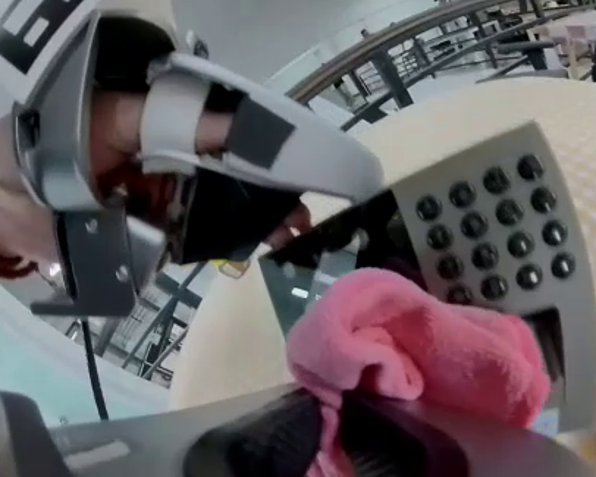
camera depth of point (x=386, y=193) ... 10.3 cm
distance from camera to the bunched pink cloth at pixel (x=430, y=347) ... 5.6 cm
d(point (x=344, y=303), the bunched pink cloth at pixel (x=430, y=347)) ... 3.2 cm
point (x=413, y=341) distance from viewpoint ... 6.1 cm
distance camera to point (x=344, y=303) ... 6.6 cm
range to point (x=477, y=225) ... 7.4 cm
